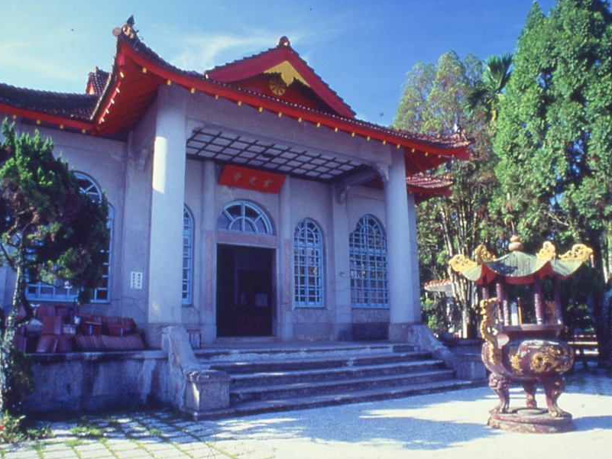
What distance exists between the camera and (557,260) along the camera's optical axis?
610 centimetres

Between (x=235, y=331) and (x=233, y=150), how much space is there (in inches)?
186

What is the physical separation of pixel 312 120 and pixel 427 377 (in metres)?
5.05

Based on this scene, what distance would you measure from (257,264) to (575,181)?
8.09m

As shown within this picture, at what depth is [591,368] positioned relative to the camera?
39.3 feet

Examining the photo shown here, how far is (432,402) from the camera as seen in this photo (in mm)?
7127

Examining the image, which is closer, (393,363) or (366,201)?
(393,363)

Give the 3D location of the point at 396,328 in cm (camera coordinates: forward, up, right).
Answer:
(1046, -207, 189)

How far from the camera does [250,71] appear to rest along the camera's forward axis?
9.50 metres

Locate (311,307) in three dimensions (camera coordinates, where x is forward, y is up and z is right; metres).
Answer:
(12.02, -1.87, 0.13)

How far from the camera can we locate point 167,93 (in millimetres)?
8434

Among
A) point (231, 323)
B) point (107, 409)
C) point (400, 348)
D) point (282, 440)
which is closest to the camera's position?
point (282, 440)

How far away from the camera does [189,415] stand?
6025 mm

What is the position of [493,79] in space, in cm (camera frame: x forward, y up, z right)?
(1449, 438, 548)

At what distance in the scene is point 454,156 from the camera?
36.9 ft

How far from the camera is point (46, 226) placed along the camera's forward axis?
17.5 ft

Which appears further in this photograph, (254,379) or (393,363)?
(393,363)

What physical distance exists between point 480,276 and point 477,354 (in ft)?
10.3

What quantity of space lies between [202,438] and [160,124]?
5.24 metres

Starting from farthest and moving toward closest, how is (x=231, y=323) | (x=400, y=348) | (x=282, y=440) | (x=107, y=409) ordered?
(x=231, y=323)
(x=400, y=348)
(x=107, y=409)
(x=282, y=440)

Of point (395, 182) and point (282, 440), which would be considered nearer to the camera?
point (282, 440)

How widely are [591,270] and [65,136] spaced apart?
11.3 meters

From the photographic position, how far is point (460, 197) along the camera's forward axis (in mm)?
14308
